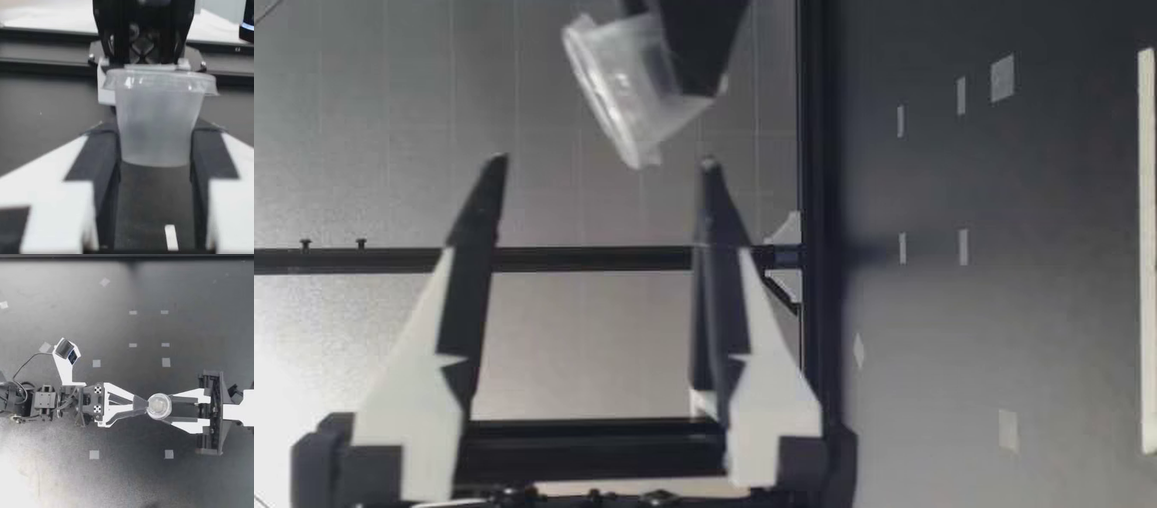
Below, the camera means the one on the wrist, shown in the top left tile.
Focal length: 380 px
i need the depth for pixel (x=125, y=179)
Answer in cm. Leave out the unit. 39.2
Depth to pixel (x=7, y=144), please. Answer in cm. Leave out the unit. 44.6
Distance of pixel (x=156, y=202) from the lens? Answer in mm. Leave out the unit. 364
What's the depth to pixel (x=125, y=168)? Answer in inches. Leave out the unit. 16.2
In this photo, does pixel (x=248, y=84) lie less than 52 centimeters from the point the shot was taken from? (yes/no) No
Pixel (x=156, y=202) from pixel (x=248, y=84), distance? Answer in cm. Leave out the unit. 37.0
